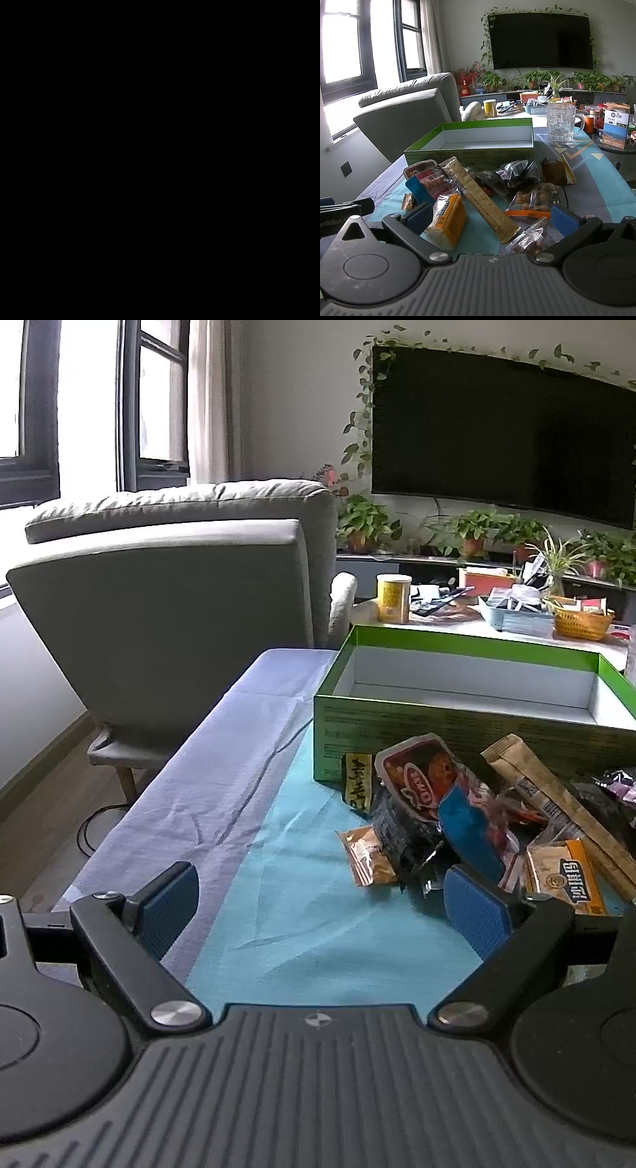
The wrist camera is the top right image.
Q: How far from the camera would you say the orange packet at <448, 219> is? A rough figure will do.
A: 213 millimeters
Q: In terms of depth, which comes first from the camera: the round side table at <627, 149> or the green box at <471, 141>?
A: The green box
Q: Pixel <514, 192> vs pixel <596, 155>, which is nearer the lens?
A: Pixel <514, 192>
Q: What's the range from the camera to pixel <596, 232>? A rough figure will do.
A: 67 millimeters
Q: Which would the camera see as farther away: pixel <450, 40> or the long tan stick pack at <481, 197>?
A: Pixel <450, 40>
Q: Of pixel <629, 222> and pixel <555, 29>, which sits deeper in the scene?
A: Pixel <555, 29>
Q: For this image, determine the depth of pixel <568, 18>. A rough figure will do.
A: 1891 millimeters
